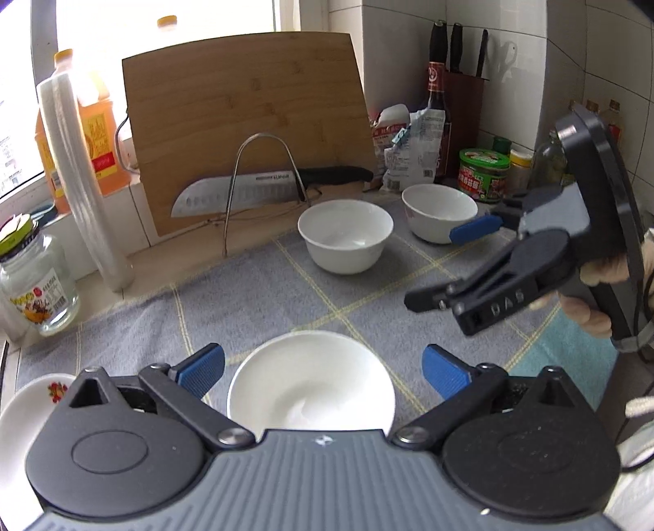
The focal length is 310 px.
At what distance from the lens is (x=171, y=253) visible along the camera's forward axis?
16.34 inches

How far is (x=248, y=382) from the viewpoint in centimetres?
20.7

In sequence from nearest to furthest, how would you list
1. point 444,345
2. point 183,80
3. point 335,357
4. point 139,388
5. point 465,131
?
1. point 139,388
2. point 335,357
3. point 444,345
4. point 183,80
5. point 465,131

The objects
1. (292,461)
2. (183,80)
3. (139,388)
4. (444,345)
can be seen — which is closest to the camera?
(292,461)

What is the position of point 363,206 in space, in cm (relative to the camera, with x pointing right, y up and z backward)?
(5.2, 8.6, -38.3)

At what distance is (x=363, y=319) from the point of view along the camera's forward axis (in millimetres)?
307

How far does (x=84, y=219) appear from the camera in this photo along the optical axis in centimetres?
28.7

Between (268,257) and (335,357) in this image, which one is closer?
(335,357)

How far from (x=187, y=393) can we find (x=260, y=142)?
36.8 centimetres

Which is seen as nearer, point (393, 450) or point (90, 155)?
point (393, 450)

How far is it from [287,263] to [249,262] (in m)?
0.051

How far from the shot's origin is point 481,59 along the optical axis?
427 millimetres

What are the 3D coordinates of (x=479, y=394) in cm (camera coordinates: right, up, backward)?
(4.7, -3.6, -7.7)

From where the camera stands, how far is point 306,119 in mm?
400

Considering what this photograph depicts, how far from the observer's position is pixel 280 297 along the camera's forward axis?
333mm

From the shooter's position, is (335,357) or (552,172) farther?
(552,172)

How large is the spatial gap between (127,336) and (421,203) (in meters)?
0.435

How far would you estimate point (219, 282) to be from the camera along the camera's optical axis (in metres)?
0.358

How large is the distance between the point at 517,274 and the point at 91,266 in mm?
533

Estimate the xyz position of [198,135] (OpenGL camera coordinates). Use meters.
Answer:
(-0.157, 0.176, -0.336)

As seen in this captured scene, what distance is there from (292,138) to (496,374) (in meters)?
0.398

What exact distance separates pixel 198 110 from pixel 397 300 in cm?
33.7

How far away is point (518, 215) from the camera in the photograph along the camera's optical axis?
0.203m
